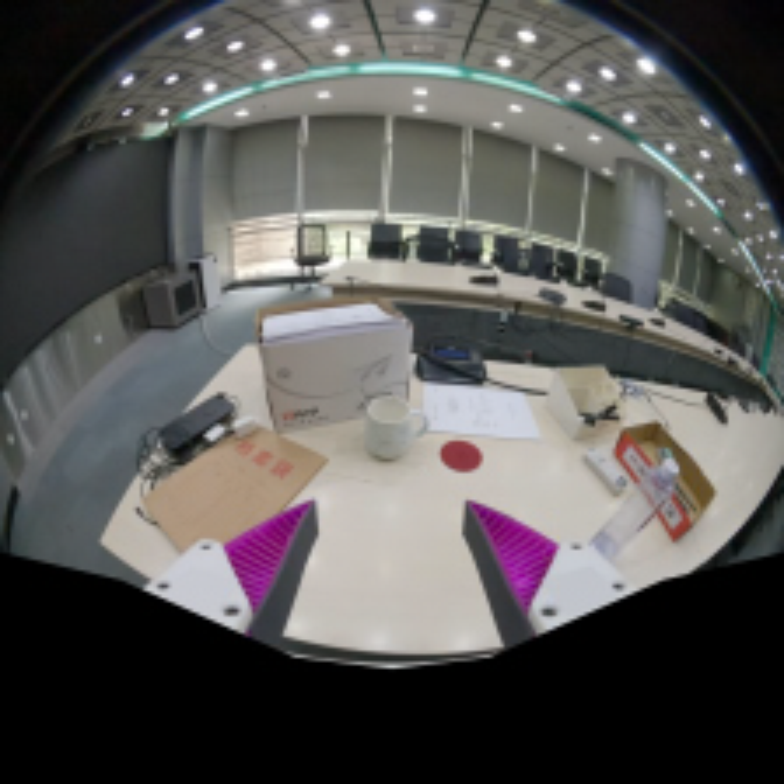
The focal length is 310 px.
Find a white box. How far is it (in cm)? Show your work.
Pixel: (334, 355)
Opposite edges: (263, 374), (412, 353)
Span in the image = sqrt((412 - 263)**2 + (374 - 353)**2) = 150 px
Actual span ~ 31.3 cm
Distance from the camera = focal length * actual span / span in the image = 310 * 31.3 / 150 = 64.7 cm
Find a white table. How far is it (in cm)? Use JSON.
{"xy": [386, 561], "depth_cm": 41.7}
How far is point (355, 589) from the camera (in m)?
0.37
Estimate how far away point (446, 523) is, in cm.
48.3
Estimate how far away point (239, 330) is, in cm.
307.0
